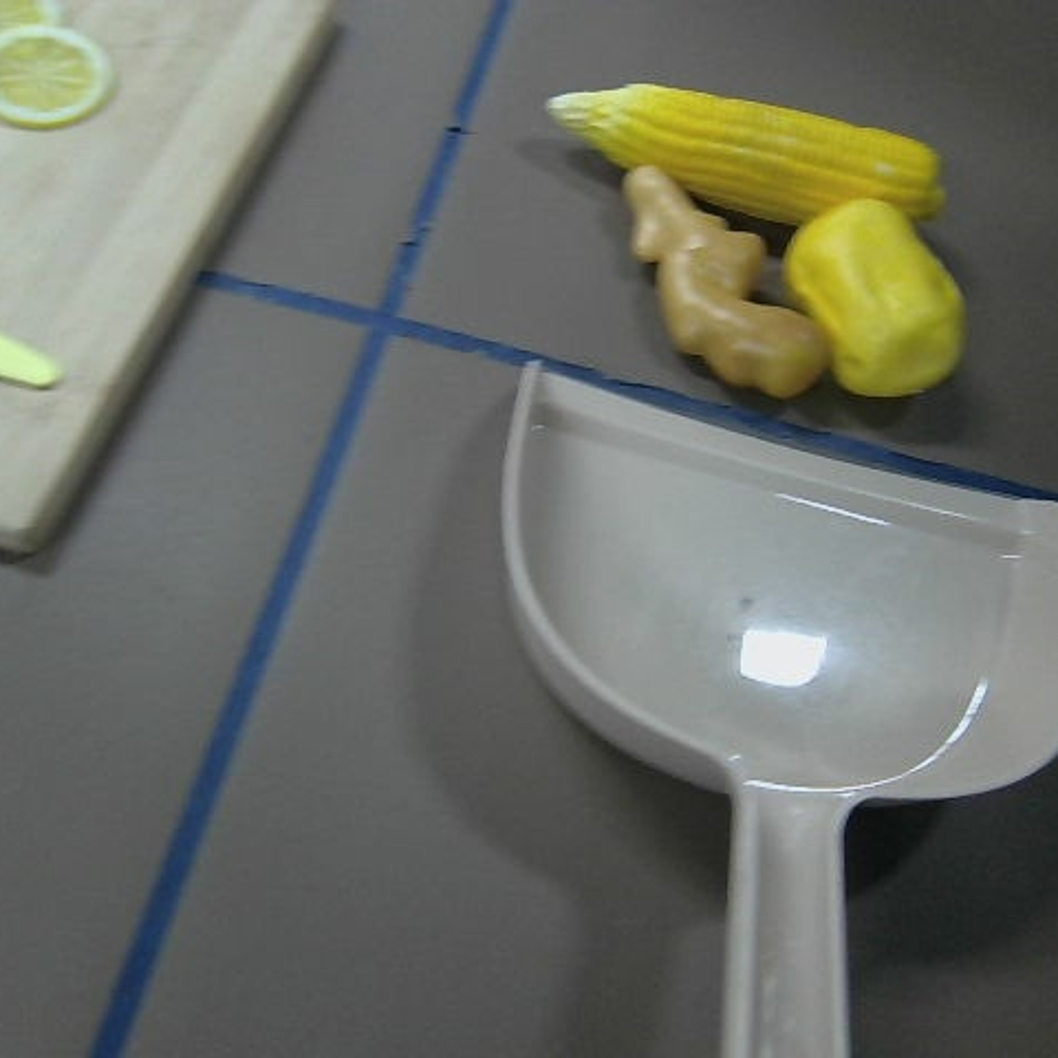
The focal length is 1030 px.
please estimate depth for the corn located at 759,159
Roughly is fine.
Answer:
Roughly 46 cm.
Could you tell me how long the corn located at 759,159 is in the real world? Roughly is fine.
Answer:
Roughly 18 cm.
